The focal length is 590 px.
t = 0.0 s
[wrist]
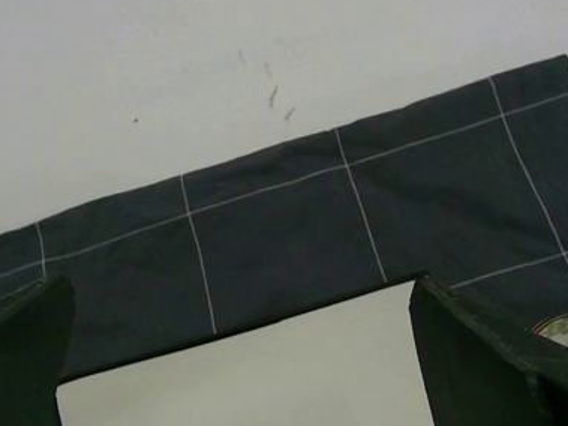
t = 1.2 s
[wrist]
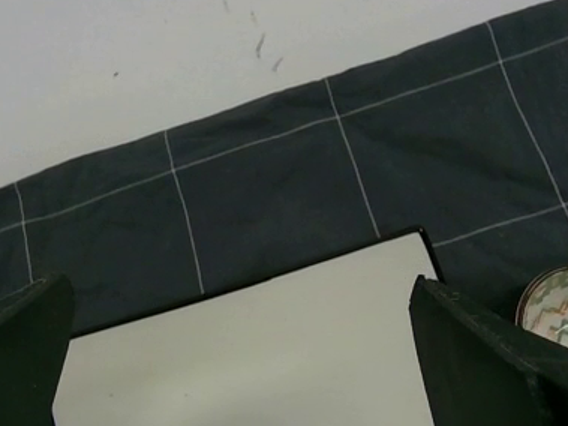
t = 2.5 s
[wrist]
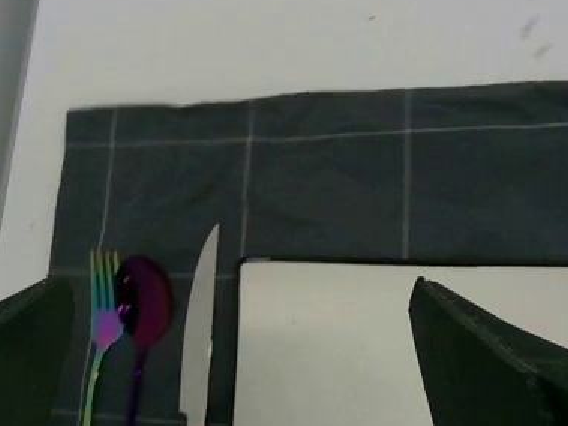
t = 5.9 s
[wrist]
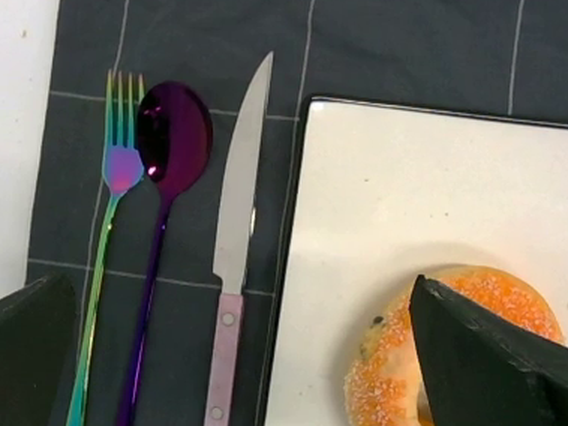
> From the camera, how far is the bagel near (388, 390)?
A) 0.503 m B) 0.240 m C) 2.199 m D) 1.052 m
B) 0.240 m
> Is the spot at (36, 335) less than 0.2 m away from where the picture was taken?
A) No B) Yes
B) Yes
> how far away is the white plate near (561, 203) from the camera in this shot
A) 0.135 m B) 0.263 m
B) 0.263 m
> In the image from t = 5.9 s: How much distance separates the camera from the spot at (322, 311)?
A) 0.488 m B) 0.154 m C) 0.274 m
C) 0.274 m
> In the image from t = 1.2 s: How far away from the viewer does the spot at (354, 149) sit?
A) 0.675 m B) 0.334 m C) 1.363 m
B) 0.334 m
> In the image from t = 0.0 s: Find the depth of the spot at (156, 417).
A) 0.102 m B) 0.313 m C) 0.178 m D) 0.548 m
B) 0.313 m
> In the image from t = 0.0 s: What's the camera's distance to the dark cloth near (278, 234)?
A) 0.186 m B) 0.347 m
B) 0.347 m
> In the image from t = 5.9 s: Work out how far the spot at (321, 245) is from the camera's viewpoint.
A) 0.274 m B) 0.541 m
A) 0.274 m
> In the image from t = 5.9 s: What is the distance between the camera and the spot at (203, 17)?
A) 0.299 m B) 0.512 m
A) 0.299 m
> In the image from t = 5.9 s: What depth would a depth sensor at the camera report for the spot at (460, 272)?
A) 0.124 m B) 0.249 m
B) 0.249 m
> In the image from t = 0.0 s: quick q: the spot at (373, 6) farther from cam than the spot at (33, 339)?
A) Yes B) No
A) Yes
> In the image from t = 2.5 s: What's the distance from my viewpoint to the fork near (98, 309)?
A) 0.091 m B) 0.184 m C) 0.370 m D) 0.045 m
C) 0.370 m
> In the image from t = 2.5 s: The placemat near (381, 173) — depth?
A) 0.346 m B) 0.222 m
A) 0.346 m
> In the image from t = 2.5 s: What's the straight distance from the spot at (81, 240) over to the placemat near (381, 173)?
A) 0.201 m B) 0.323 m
A) 0.201 m
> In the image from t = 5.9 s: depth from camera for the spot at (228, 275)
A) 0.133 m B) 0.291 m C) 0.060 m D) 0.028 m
B) 0.291 m
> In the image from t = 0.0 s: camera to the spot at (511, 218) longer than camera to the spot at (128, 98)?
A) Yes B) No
B) No
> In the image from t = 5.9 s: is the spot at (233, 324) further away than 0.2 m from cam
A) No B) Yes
B) Yes
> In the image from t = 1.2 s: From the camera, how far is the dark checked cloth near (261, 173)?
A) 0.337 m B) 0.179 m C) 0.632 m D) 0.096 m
A) 0.337 m
